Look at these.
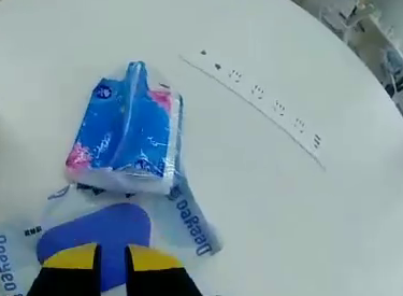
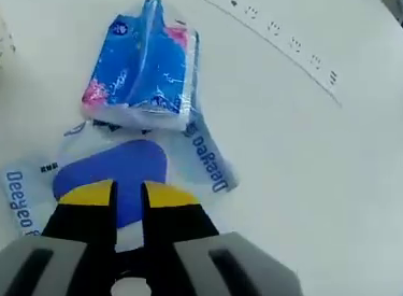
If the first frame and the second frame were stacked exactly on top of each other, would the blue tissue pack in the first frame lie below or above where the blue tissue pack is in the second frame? Below
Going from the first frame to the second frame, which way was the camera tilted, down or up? Down
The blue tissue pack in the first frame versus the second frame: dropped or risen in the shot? Dropped
